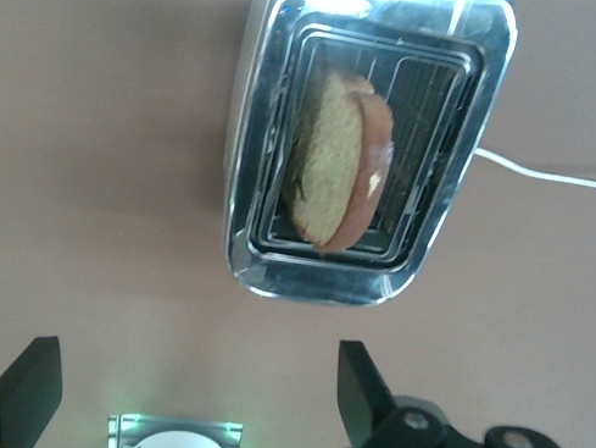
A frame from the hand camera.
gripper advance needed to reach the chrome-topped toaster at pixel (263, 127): 150 millimeters.
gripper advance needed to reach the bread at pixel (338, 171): 115 millimeters.
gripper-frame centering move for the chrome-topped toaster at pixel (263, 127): Right: 30 millimeters, up: 76 millimeters.
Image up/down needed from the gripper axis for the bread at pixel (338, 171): Up.
